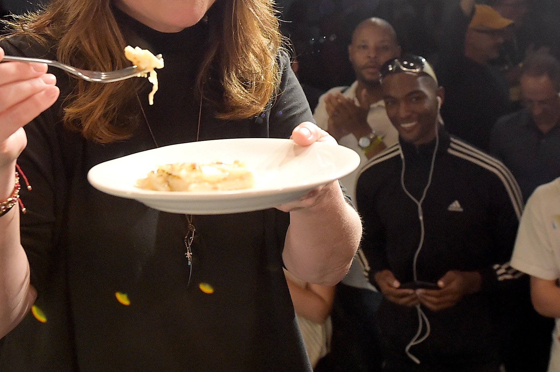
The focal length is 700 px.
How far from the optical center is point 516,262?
246 cm

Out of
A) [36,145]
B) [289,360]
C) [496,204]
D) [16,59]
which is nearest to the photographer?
[16,59]

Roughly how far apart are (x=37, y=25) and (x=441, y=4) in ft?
5.84

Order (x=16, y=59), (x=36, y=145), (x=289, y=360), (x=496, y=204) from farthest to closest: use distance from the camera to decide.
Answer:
(x=496, y=204) → (x=289, y=360) → (x=36, y=145) → (x=16, y=59)

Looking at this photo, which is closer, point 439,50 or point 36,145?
point 36,145

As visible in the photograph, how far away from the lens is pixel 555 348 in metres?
2.45

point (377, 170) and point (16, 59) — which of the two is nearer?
point (16, 59)

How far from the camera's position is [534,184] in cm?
242

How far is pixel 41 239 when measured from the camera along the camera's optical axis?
1.00 meters

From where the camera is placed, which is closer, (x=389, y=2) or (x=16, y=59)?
(x=16, y=59)

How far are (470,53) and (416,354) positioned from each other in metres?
1.14

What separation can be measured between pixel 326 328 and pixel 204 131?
1832mm

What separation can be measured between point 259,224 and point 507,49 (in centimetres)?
162

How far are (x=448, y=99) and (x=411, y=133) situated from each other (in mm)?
181

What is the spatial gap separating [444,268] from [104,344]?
5.88ft

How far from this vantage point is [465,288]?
8.58 ft

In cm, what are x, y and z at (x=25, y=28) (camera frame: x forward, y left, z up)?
(108, 41, 25)

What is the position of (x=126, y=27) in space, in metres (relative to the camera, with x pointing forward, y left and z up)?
(1.12, 0.25, 0.26)

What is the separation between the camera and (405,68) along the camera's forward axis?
2607 mm

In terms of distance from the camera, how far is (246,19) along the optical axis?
1192mm

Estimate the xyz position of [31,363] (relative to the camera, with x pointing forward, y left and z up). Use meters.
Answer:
(1.08, 0.38, -0.27)

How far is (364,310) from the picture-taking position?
2834mm

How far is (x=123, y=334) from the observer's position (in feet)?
3.57
